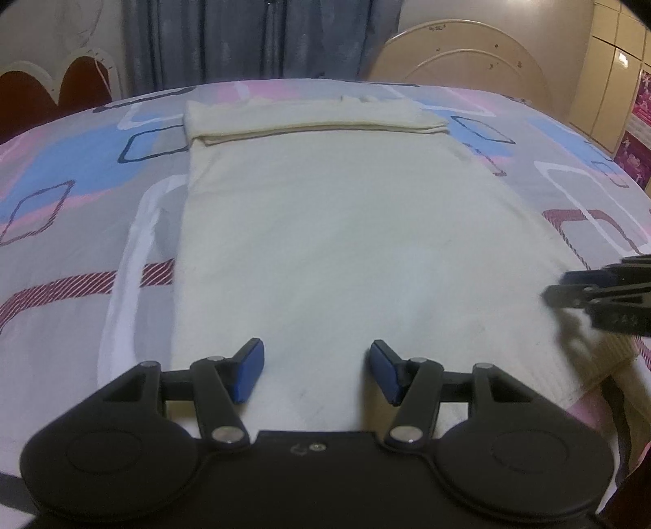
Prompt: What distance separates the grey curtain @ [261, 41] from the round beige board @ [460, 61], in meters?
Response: 1.157 m

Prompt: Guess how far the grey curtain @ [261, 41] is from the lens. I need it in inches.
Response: 43.4 in

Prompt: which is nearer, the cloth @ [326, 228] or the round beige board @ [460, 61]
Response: The cloth

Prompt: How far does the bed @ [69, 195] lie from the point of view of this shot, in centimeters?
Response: 24.8 cm

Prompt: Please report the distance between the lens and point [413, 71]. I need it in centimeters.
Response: 135.0 cm

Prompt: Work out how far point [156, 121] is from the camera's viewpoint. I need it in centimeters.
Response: 40.2 cm

